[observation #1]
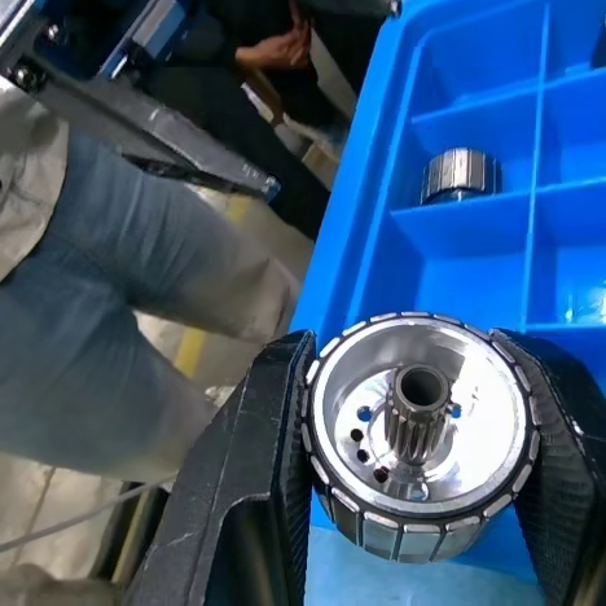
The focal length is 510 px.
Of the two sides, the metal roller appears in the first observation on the right.
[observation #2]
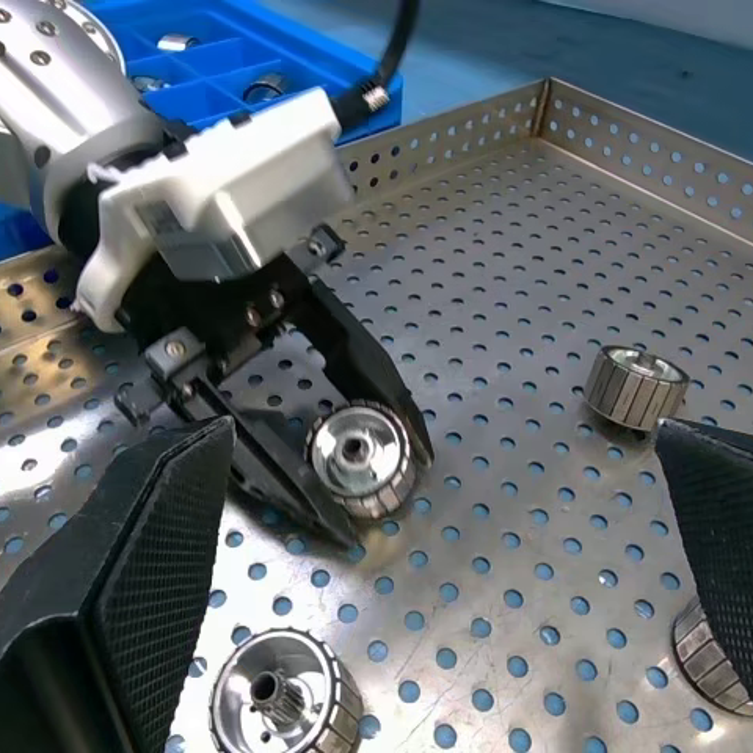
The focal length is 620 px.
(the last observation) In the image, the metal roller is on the right.
